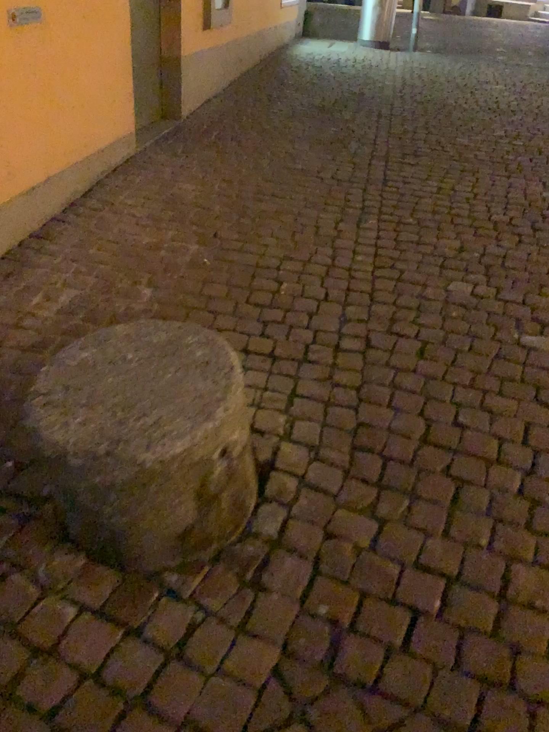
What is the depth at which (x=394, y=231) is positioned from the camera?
3146 millimetres

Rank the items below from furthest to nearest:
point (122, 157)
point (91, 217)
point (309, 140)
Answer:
point (309, 140) > point (122, 157) > point (91, 217)

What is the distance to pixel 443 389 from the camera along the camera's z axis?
6.65 feet

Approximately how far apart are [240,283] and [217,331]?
0.40 m

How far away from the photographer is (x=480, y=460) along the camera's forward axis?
175 centimetres

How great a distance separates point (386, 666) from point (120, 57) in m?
3.38

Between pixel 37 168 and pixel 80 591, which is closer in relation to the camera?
pixel 80 591

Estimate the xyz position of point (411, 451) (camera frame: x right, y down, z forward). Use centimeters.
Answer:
(41, 27, 178)

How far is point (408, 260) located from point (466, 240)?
43 cm

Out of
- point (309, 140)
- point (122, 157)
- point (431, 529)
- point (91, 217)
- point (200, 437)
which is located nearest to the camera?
point (200, 437)

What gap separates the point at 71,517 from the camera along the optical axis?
54.5 inches

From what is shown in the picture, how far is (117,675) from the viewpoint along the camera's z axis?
1.21 m

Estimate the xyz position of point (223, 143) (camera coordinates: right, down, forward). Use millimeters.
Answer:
(-353, -1509, 4258)

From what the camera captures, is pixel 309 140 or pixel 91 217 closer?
pixel 91 217

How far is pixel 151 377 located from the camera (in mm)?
1353

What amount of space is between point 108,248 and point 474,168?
2.66 meters

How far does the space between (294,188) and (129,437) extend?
2.67 m

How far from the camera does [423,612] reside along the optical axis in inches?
53.1

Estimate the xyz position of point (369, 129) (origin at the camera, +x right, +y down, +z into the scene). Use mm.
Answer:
(779, -1871, 4949)

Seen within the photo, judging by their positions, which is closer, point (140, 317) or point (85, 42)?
point (140, 317)

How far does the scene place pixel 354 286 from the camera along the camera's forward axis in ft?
8.59

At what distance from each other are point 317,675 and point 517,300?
1.87m

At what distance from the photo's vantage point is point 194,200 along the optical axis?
3242 mm
